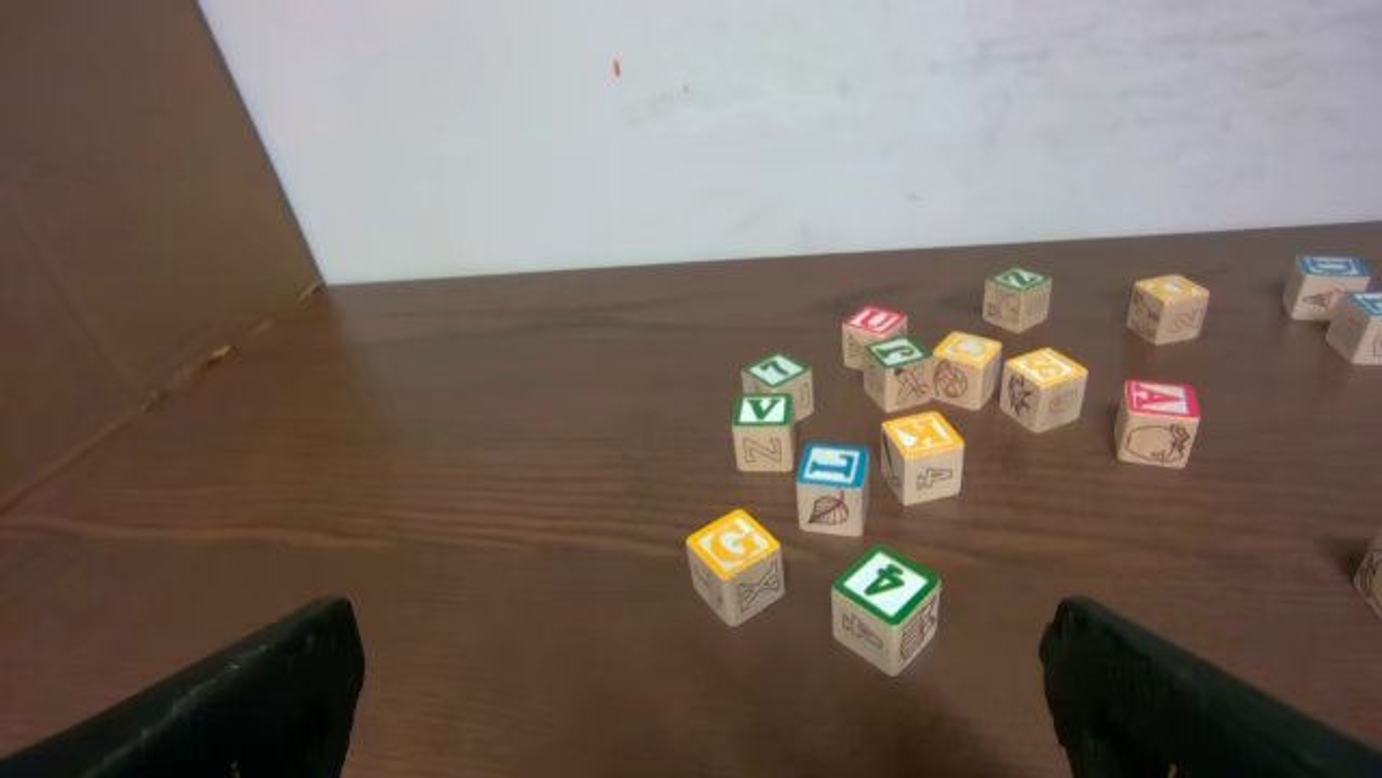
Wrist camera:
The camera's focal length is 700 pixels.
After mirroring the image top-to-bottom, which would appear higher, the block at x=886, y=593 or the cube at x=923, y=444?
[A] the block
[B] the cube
A
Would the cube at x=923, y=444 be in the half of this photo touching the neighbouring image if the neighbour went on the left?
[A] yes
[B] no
B
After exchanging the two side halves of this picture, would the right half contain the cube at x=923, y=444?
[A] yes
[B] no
B
